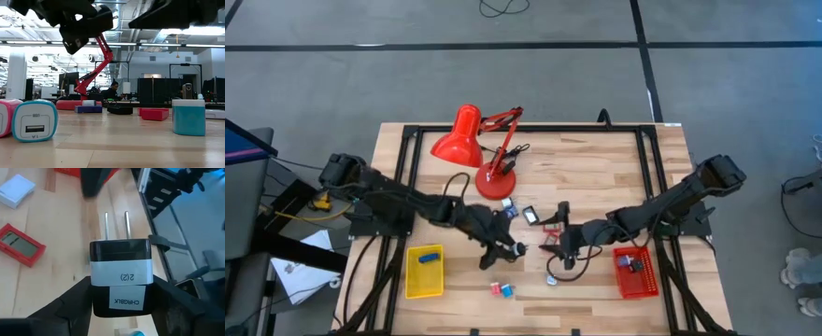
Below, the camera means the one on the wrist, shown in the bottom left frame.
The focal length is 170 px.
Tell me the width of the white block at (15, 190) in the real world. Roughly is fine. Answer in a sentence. I'd say 4 centimetres.
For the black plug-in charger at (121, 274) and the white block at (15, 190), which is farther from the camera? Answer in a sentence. The white block is deeper.
